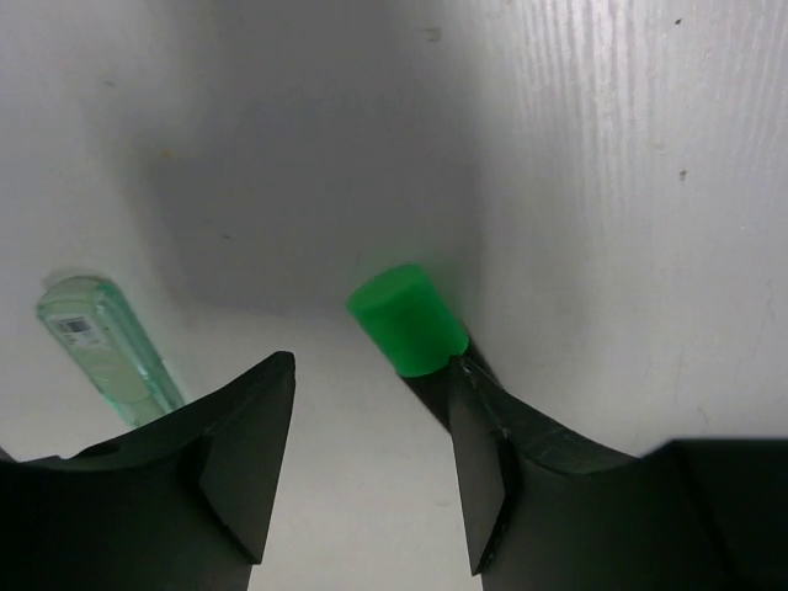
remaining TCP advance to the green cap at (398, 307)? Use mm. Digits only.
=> 8
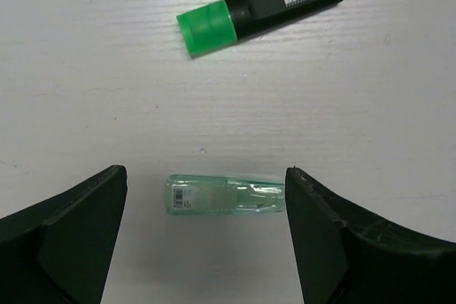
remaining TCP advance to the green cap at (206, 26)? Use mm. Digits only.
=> 105
